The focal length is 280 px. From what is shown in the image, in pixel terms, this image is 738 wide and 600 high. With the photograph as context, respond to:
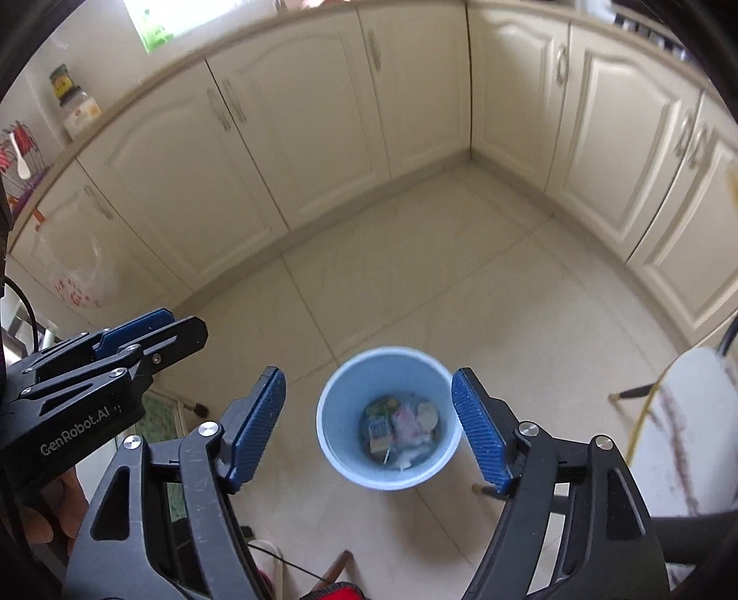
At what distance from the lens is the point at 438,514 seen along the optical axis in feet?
1.52

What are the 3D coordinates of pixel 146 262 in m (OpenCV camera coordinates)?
(-0.690, -0.110, 0.707)

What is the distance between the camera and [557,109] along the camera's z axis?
57.7 centimetres

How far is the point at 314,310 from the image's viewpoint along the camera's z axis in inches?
32.20

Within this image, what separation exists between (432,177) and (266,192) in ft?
2.17

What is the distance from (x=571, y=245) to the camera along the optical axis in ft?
2.48

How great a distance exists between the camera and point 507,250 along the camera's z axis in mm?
800

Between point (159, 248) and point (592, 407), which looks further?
point (159, 248)

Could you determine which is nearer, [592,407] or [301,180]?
[592,407]

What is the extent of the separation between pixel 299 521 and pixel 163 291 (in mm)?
828

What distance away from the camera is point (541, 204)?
88.1 cm

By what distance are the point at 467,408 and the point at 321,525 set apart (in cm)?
61.4

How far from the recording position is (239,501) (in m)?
0.53

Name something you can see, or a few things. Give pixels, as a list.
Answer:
- pale blue trash bin [348,402]

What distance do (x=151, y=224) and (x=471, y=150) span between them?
1.23 meters

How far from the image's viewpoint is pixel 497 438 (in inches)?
2.93

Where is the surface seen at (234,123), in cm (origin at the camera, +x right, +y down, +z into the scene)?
(-34.0, -45.0, 58.6)

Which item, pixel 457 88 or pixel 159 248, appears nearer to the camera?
pixel 159 248
